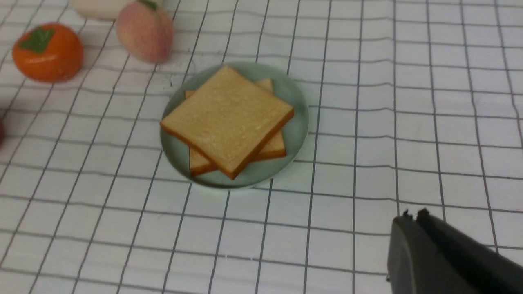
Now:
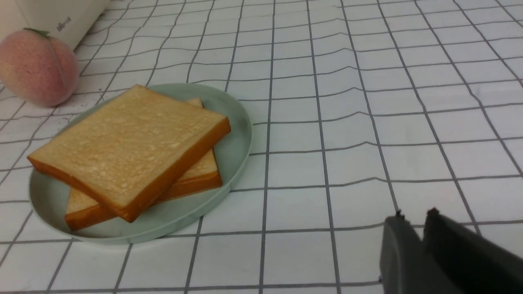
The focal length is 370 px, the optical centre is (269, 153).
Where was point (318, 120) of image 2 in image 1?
[355, 108]
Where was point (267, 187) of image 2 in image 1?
[315, 161]
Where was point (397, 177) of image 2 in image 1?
[402, 166]
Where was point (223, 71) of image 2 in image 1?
[286, 46]
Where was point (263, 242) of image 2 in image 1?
[311, 200]
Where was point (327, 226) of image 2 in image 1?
[352, 195]
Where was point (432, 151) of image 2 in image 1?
[430, 148]
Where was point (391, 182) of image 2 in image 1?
[397, 169]
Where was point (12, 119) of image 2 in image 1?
[124, 71]
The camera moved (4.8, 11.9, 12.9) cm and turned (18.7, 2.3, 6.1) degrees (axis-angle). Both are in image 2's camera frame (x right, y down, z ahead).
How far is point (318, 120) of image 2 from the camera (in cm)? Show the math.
In image 1: (355, 108)
Lens distortion: small
Without the rotation = (355, 108) rotated by (-18.7, -2.3, -6.1) degrees = (341, 221)
Parallax in y = 221 - 120 = 101 px
Pixels from centre = 221 - 153 = 68 px
Depth = (focal length · move down - pixels from centre · move ahead) / parallax = (370 · 11.9 - 68 · 12.9) / 101 = (4403 - 877.2) / 101 = 3525.8 / 101 = 34.9 cm
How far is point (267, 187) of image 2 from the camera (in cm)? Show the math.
In image 1: (315, 161)
Lens distortion: small
Without the rotation = (315, 161) rotated by (-18.7, -2.3, -6.1) degrees = (310, 282)
Parallax in y = 282 - 187 = 95 px
Pixels from centre = 282 - 153 = 129 px
Depth = (focal length · move down - pixels from centre · move ahead) / parallax = (370 · 11.9 - 129 · 12.9) / 95 = (4403 - 1664.1) / 95 = 2738.9 / 95 = 28.8 cm
